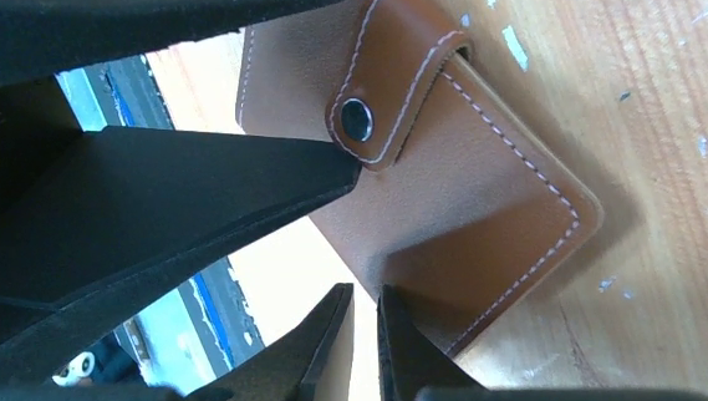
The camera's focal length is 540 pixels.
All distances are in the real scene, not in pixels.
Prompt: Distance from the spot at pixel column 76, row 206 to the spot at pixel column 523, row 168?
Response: 9.9 cm

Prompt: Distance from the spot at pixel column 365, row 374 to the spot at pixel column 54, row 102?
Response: 13.4 cm

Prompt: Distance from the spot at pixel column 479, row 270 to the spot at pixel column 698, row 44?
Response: 5.8 cm

